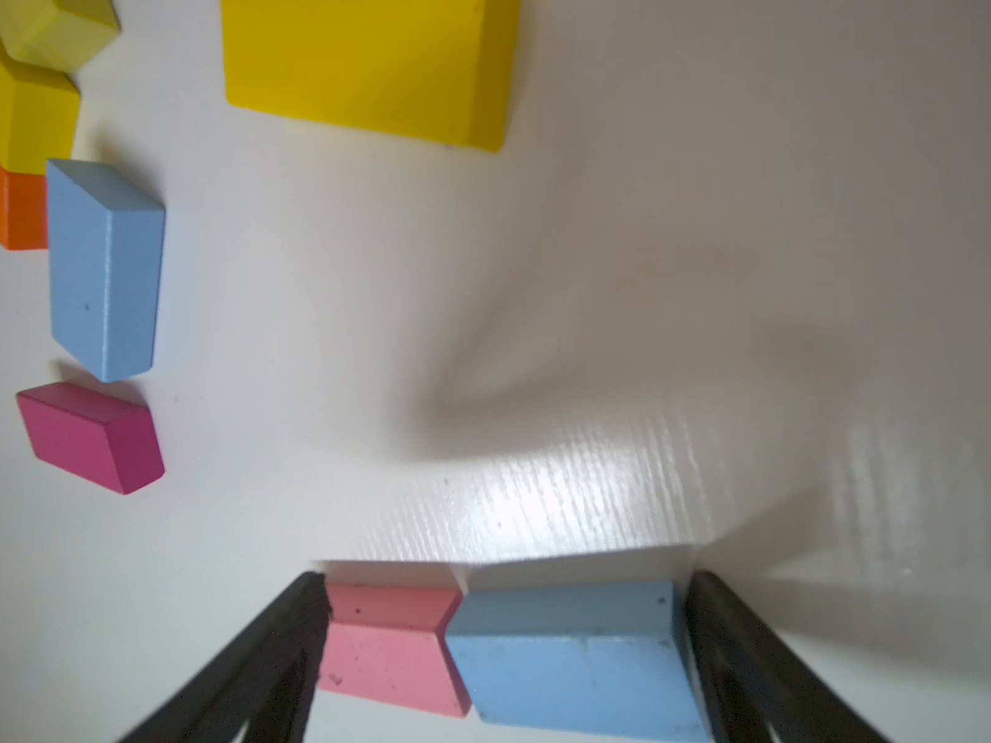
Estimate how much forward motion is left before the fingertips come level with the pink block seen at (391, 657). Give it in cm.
0.8
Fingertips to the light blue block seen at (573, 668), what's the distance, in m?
0.023
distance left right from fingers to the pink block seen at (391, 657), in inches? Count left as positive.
1.2
